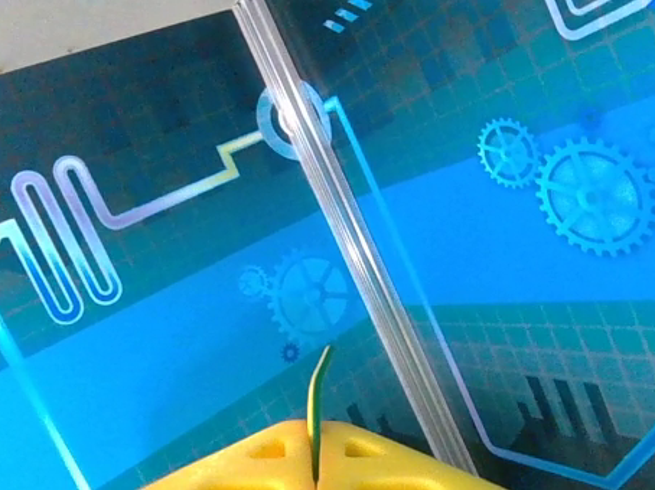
**what's the real distance the spot at x=29, y=310 to the spot at x=510, y=343
I need it in cm. Tell me briefly.**
It comes to 61.3 cm.

**Could you figure out which of the spot at x=189, y=36 and the spot at x=29, y=310 is farther away? Tell me briefly.**
Looks like the spot at x=189, y=36.

**What depth does the camera see the spot at x=449, y=18 at in cm? Tell me briefly.**
60.3 cm, roughly.

**Depth reading at the spot at x=54, y=79 in cm? Tell me briefly.**
It's roughly 71.9 cm from the lens.

**Quick one: depth of the spot at x=157, y=203 in cm? Tell me briefly.**
The camera is 77.3 cm from the spot at x=157, y=203.

**Estimate the camera's range to the spot at x=501, y=141. I need it in cm. Tell me briefly.**
The depth is 62.2 cm.

**From the camera, how far is the spot at x=510, y=343 in cm? Tell me briefly.**
The camera is 74.7 cm from the spot at x=510, y=343.

**Please determine how far apart the spot at x=54, y=79 and the spot at x=189, y=36 are. I need it in cm. Tell me briefly.**
That's roughly 20.2 cm.

